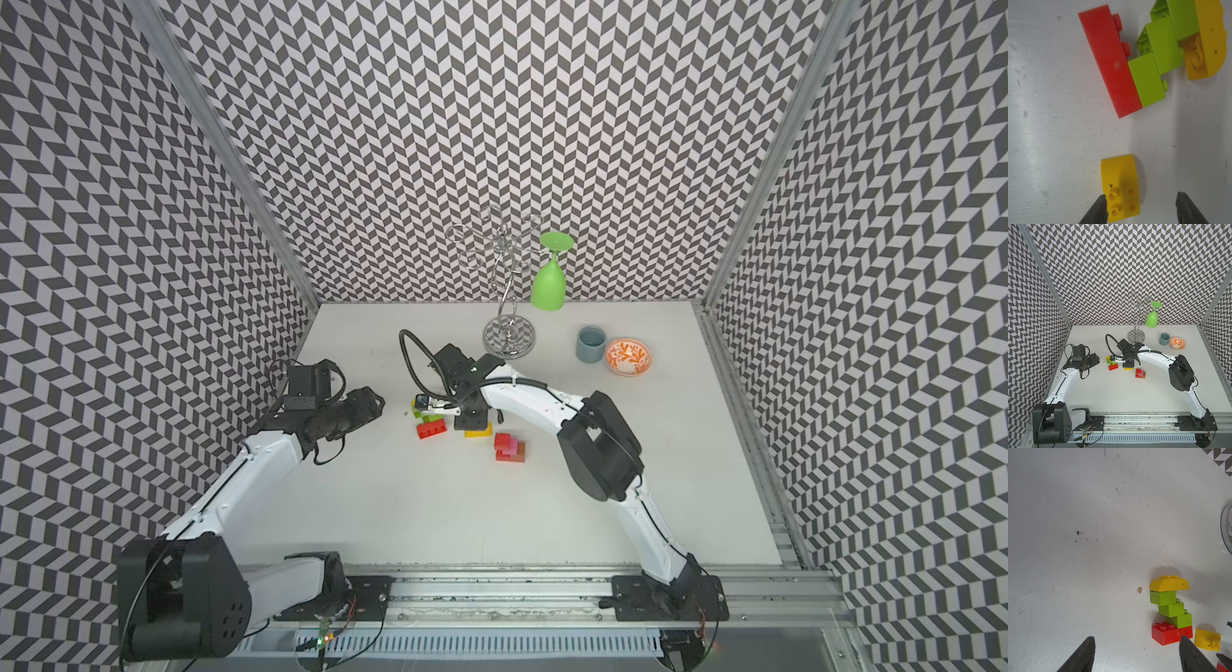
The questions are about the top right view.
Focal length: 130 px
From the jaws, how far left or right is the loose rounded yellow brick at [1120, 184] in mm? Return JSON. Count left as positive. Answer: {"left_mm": 14}
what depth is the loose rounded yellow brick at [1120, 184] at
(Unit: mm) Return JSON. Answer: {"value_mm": 123}
